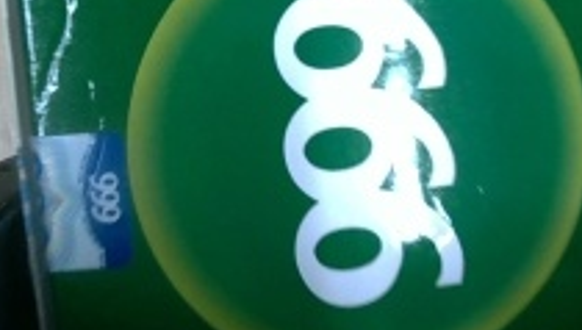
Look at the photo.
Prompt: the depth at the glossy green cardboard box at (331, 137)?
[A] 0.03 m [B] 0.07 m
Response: B

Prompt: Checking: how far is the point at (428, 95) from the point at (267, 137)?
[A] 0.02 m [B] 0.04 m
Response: A

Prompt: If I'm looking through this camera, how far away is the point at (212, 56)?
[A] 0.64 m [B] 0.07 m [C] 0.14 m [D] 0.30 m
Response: B

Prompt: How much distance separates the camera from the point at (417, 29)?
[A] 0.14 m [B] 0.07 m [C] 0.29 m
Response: B

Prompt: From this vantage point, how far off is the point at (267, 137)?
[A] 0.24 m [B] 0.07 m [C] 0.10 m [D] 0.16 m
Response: B

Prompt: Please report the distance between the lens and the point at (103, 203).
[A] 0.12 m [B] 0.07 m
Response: B

